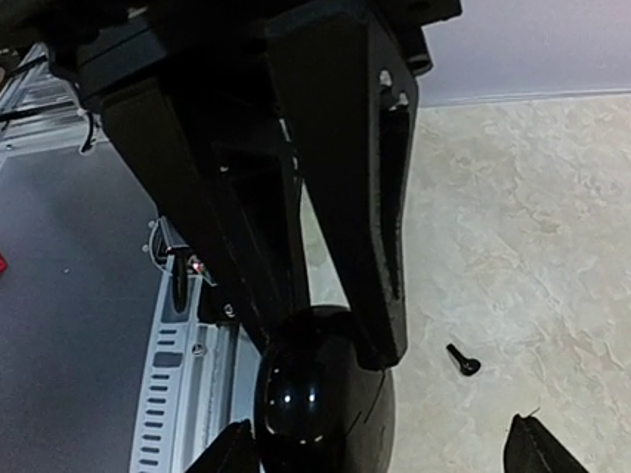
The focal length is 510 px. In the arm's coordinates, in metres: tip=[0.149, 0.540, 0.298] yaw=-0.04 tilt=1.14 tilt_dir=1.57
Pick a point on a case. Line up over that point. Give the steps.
Case: pixel (325, 426)
Where the gripper would land: (385, 454)
Gap right in the picture ≈ -0.010 m
Gap up in the picture ≈ 0.003 m
Picture right, in the arm's axes = (cos(yaw), sin(yaw)) = (cos(-0.04), sin(-0.04)) = (0.999, -0.040)
Picture up, in the arm's axes = (-sin(yaw), cos(yaw)) = (0.040, 0.999)
Move = gap right × picture right + gap up × picture up = -0.010 × (0.999, -0.040) + 0.003 × (0.040, 0.999) = (-0.010, 0.003) m
Target = tip + move = (0.149, 0.540) + (-0.010, 0.003) = (0.139, 0.543) m
Length of the move = √((-0.010)² + 0.003²) = 0.010 m
Lined up before moving (within 0.02 m)? 0.010 < 0.02, so yes
